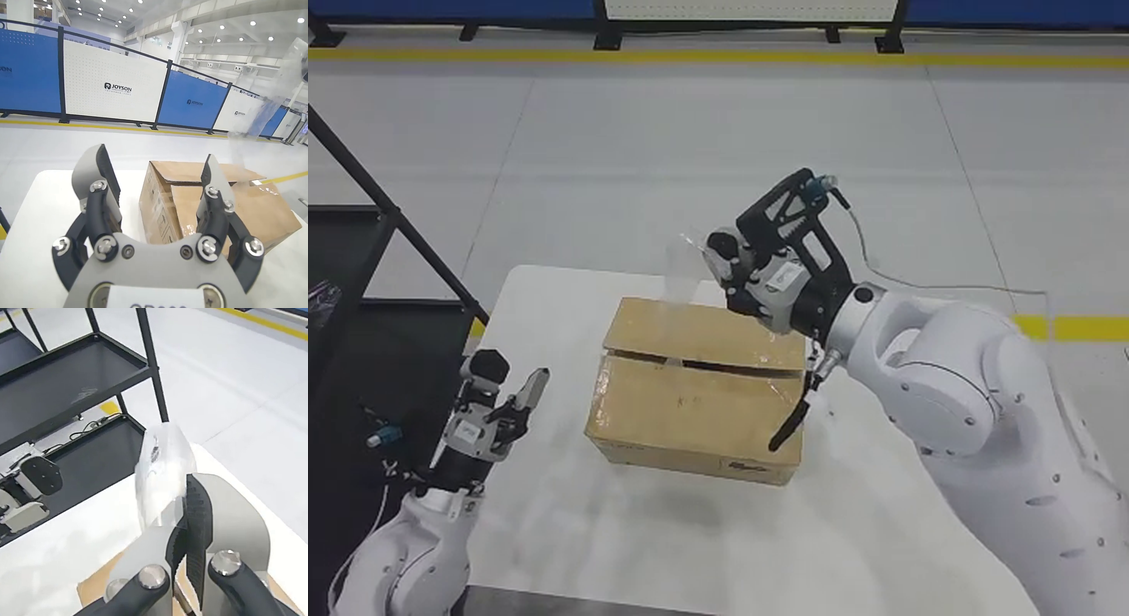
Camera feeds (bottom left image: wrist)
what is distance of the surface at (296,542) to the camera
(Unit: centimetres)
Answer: Approximately 55.8 centimetres
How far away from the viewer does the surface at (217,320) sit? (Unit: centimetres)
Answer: Approximately 261.4 centimetres
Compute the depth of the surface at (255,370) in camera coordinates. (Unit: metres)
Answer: Approximately 1.998 metres
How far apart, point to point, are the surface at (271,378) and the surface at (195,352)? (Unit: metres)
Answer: Approximately 0.659 metres
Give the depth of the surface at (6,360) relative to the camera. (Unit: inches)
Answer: Approximately 68.4 inches
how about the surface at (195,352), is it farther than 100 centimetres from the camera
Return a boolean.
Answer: True
